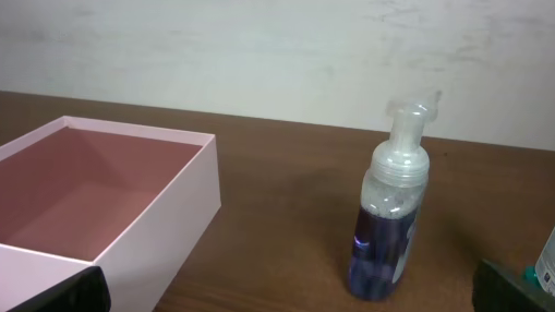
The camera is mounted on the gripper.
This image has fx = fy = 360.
With respect to the gripper, is the pump bottle located at (x=388, y=217) located on the left or on the right?
Answer: Right, that's it.
Report the depth value at the pump bottle located at (x=388, y=217). Round it.
Answer: Somewhere near 26 centimetres.
